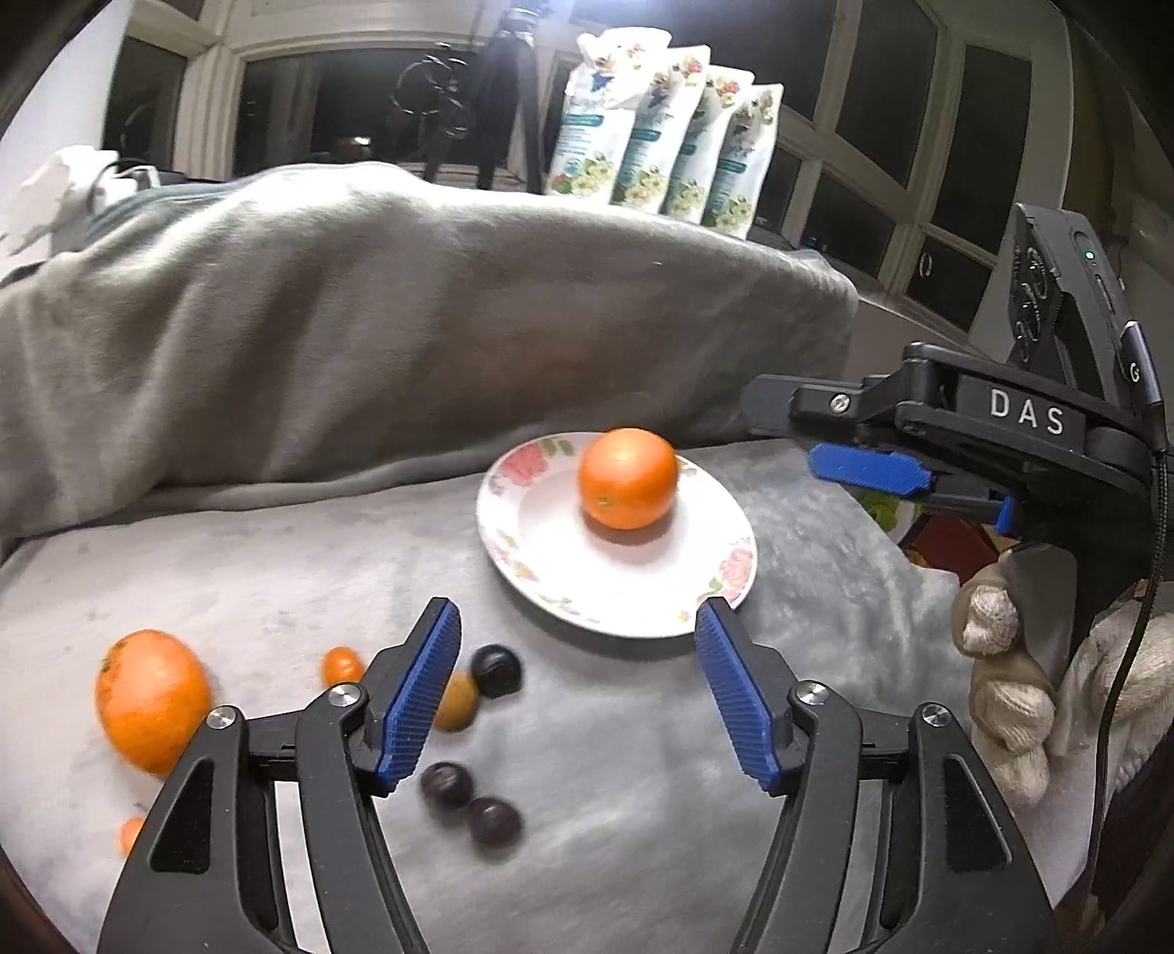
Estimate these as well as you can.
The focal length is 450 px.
Ignore everything else; how wide is the large orange at pixel 629,468, in centimeters? Leave out the unit.
6.1
Say how far the large orange at pixel 629,468 is from the grey plush blanket at pixel 328,343. Measure in centimeters. Leave out the unit.
19.8
What's the distance to the grey plush blanket at pixel 328,343 from the camera position, in centimeters? Leave out the unit.
22.8
